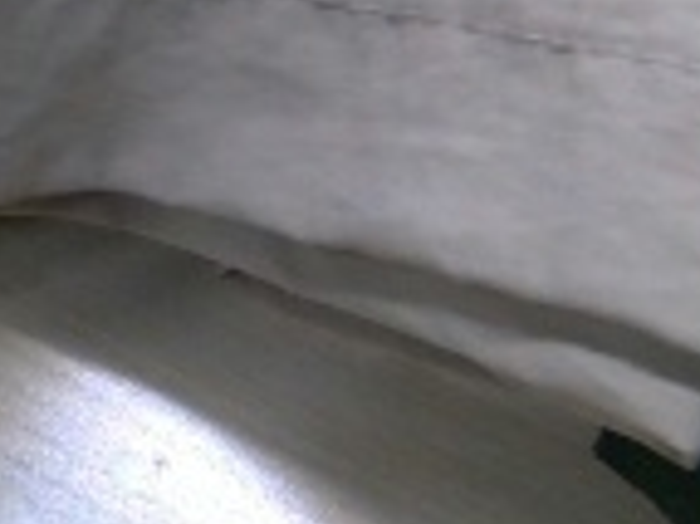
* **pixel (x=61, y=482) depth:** 10.0 centimetres.
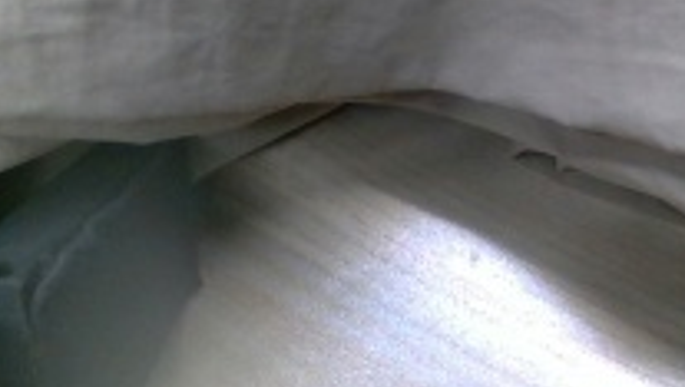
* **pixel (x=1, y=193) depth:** 9.7 centimetres.
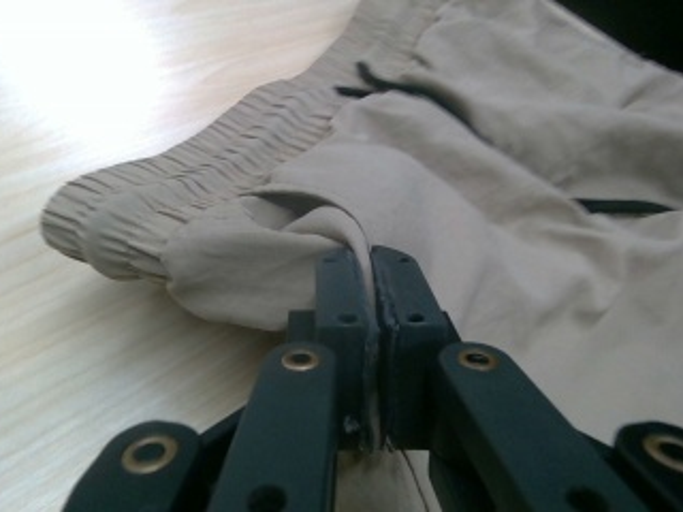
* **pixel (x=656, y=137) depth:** 26.1 centimetres.
